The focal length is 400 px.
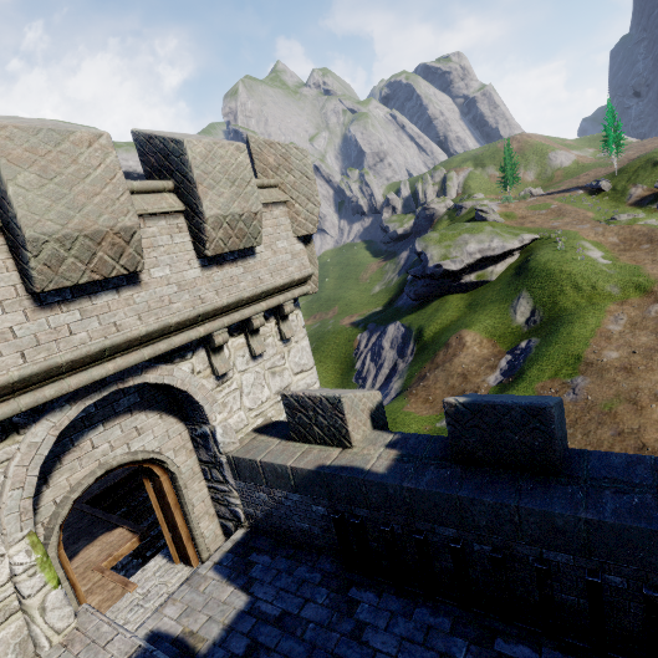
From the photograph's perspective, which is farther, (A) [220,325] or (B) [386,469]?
(A) [220,325]

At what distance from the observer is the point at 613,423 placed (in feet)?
70.5

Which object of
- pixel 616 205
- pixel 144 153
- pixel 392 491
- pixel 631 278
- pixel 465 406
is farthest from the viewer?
pixel 616 205

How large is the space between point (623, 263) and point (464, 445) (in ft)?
131

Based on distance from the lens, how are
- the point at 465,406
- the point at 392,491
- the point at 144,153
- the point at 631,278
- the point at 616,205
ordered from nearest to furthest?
the point at 465,406 → the point at 392,491 → the point at 144,153 → the point at 631,278 → the point at 616,205

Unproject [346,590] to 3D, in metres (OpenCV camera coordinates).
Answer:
(0.27, 3.96, 6.10)

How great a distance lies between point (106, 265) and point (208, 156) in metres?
2.49

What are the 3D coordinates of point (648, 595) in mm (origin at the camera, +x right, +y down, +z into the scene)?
(3213, 2670, 3910)

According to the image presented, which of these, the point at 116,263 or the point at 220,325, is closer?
the point at 116,263

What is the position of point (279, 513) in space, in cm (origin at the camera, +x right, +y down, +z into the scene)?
(-88, 329, 721)

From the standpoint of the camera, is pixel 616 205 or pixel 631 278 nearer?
pixel 631 278

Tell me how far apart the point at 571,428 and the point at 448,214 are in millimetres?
48313

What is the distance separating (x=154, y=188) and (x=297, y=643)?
6.89 m

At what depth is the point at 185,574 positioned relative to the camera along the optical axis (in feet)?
25.8

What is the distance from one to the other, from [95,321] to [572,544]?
6.46m

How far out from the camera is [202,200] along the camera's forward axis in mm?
6353

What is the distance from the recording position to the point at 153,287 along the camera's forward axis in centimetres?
616

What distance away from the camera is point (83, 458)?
6.39 m

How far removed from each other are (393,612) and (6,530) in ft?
16.5

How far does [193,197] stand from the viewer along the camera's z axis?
6.40 m

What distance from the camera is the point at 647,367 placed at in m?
24.0

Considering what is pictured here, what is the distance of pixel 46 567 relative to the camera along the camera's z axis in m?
5.14

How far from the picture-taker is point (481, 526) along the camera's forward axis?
496 cm
